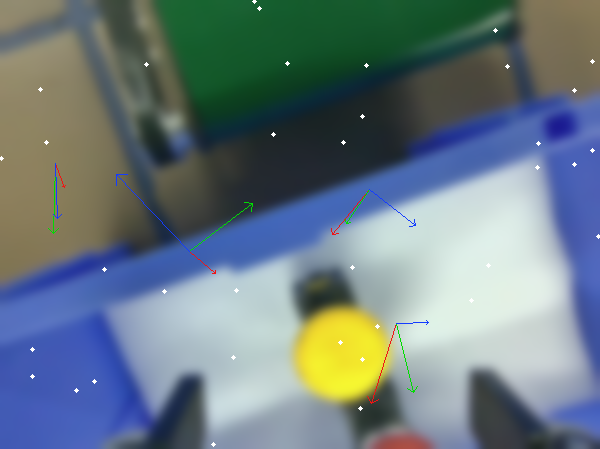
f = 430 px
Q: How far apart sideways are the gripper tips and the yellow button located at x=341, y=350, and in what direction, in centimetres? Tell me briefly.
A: My estimate is 0.3 centimeters to the right.
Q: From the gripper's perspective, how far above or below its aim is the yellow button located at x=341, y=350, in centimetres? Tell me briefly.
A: Jog 0.9 centimeters up.
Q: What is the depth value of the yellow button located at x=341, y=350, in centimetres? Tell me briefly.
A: I'd say 16.8 centimeters.
